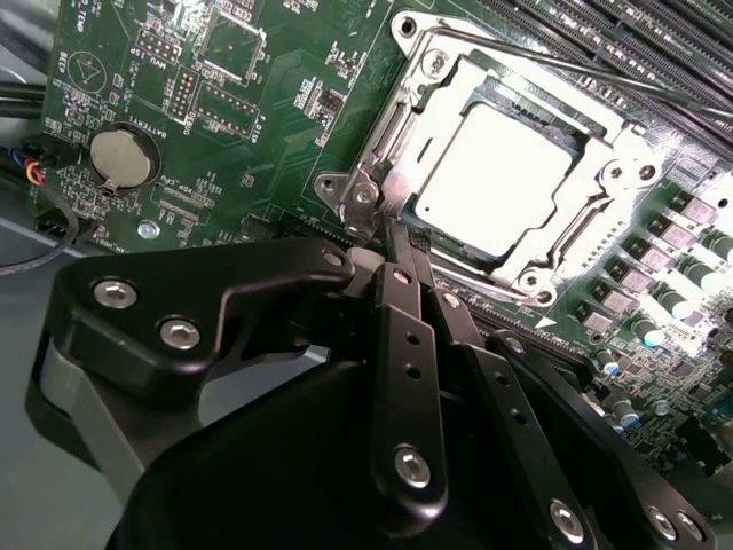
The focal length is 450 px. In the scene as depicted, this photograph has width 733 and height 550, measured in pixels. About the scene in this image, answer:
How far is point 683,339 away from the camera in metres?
0.185

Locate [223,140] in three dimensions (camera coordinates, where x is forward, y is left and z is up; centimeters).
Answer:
(15.3, 4.8, 4.5)

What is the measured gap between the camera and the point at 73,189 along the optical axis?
16.2 cm

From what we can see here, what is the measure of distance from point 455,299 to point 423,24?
8.2cm

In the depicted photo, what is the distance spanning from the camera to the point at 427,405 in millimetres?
76

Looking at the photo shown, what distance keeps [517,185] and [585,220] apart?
3.0cm

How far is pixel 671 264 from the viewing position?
168mm

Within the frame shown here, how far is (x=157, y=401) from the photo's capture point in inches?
2.68

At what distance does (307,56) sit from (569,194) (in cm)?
9.6

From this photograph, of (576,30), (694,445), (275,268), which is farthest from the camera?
(694,445)

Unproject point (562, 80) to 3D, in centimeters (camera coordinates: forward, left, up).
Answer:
(14.0, -6.1, 6.0)

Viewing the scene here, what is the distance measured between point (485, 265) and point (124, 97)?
0.136 metres

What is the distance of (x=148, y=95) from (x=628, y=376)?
0.216 m

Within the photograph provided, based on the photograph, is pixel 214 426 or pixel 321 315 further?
pixel 321 315

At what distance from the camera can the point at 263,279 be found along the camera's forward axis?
0.302ft

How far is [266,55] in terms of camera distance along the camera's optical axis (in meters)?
0.140

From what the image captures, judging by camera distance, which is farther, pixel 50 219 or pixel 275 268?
pixel 50 219

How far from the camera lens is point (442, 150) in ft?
0.475

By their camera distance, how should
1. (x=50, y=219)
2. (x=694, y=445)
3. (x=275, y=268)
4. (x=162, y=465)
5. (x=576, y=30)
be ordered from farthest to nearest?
(x=694, y=445)
(x=50, y=219)
(x=576, y=30)
(x=275, y=268)
(x=162, y=465)

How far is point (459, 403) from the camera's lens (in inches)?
3.62

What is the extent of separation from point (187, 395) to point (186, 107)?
0.112 m

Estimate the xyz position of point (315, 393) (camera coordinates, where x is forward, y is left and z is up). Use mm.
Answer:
(79, 9, -21)

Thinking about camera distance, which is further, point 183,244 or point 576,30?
point 183,244
